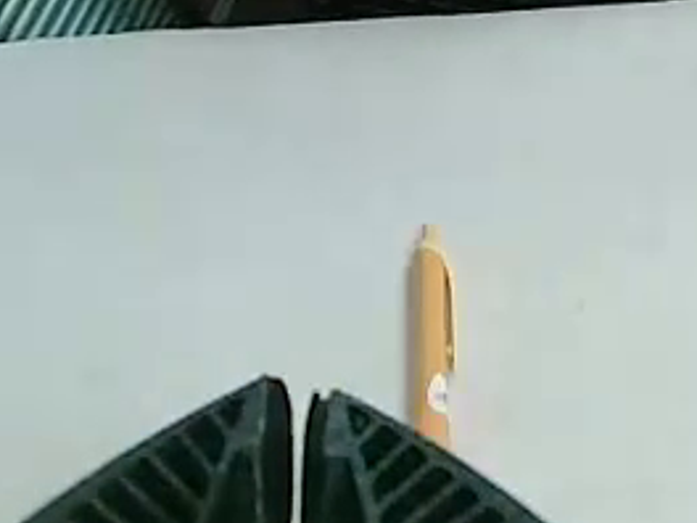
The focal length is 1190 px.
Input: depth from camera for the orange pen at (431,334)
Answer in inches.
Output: 15.0in
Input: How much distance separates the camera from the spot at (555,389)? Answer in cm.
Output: 36.2cm
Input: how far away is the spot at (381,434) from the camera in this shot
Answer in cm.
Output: 12.9cm
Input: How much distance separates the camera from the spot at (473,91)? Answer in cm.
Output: 44.9cm
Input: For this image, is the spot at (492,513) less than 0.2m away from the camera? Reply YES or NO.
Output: YES
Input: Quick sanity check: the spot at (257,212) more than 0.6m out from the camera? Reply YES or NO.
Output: NO
